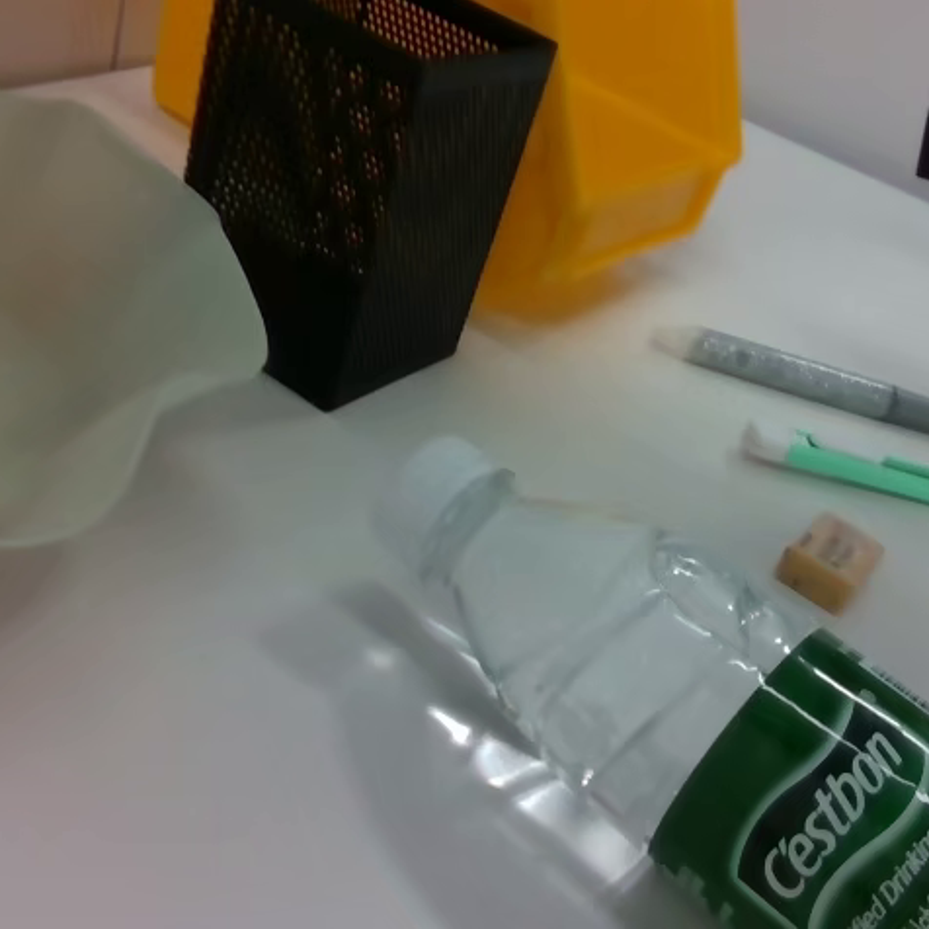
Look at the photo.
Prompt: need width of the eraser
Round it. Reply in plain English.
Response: A grasp on the eraser requires a jaw opening of about 2 cm.

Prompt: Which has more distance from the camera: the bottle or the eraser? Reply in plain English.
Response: Looking at the eraser and the bottle, the one further back is the eraser.

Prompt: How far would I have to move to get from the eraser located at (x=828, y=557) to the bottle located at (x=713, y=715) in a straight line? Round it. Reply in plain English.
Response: The estimated distance from the bottle to the eraser is 14 cm.

